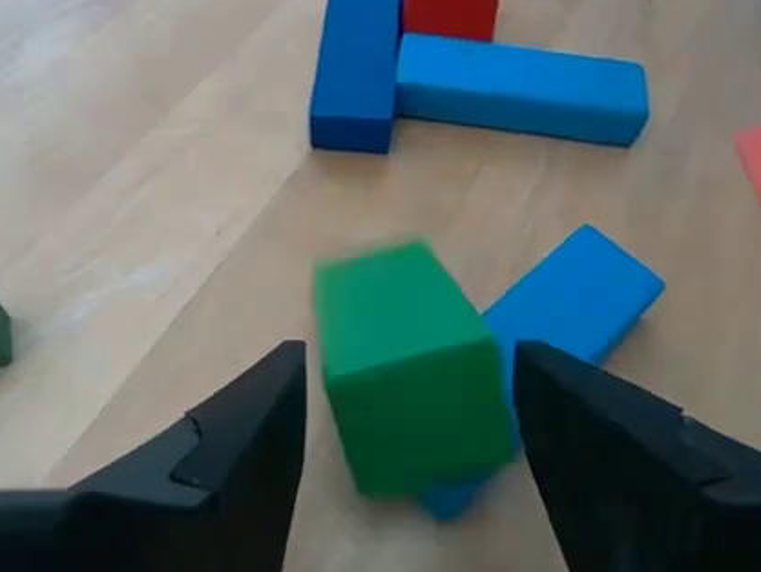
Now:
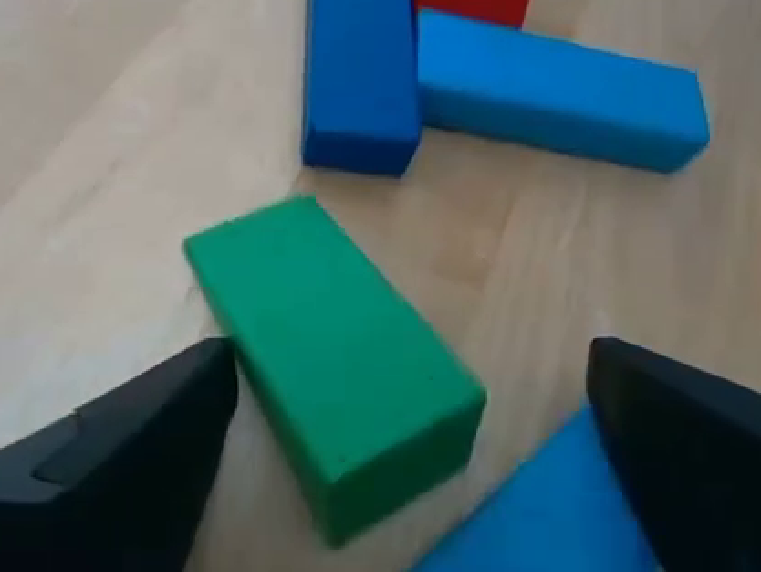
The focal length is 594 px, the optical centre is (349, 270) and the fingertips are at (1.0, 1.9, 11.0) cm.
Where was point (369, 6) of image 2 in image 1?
[362, 33]
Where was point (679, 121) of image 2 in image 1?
[621, 100]
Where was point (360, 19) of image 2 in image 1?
[354, 42]
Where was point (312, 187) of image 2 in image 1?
[316, 163]
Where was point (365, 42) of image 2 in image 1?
[356, 58]
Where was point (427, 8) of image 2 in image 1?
[411, 32]
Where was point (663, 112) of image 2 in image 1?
[606, 94]
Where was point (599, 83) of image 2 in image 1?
[548, 75]
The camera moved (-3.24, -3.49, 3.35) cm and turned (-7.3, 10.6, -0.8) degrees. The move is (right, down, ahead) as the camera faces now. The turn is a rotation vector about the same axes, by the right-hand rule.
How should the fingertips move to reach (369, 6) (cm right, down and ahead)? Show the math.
Match in image 1: (362, 33)
Lens distortion: small
Corrected for the turn = (362, 33) rotated by (7.3, -10.6, 0.8) degrees = (253, -65)
Disparity in x = 253 - 369 = -116 px
Pixels from centre = 253 - 349 = -96 px
Depth = (focal length * move right - pixels from centre * move ahead) / disparity = (594 * (-3.24) - (-96) * 3.35) / (-116) = (-1924.56 - (-321.6)) / (-116) = -1602.96 / (-116) = 13.8 cm
Right of the camera = (x - centre x) * depth / focal length = (369 - 349) * 13.8 / 594 = 0.5 cm
Down from the camera = (y - centre y) * depth / focal length = (6 - 270) * 13.8 / 594 = -6.1 cm
From the fingertips = (right, down, depth) - fingertips = (0.5, -6.1, 13.8) - (1.0, 1.9, 11.0) = (-0.5, -8.0, 2.8) cm
If I closed now, would that point be between the fingertips? no
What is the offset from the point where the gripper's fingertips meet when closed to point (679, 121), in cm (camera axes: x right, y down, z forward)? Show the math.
Match in image 1: (621, 100)
Lens distortion: small
Corrected for the turn = (621, 100) rotated by (7.3, -10.6, 0.8) degrees = (508, 32)
Disparity in x = 508 - 679 = -171 px
Pixels from centre = 508 - 349 = 159 px
Depth = (focal length * move right - pixels from centre * move ahead) / disparity = (594 * (-3.24) - 159 * 3.35) / (-171) = (-1924.56 - 532.65) / (-171) = -2457.21 / (-171) = 14.4 cm
Right of the camera ~ 8.2 cm
Down from the camera ~ -3.6 cm
From the fingertips = (right, down, depth) - fingertips = (8.2, -3.6, 14.4) - (1.0, 1.9, 11.0) = (7.2, -5.5, 3.4) cm
If I closed now, would that point be between the fingertips? no
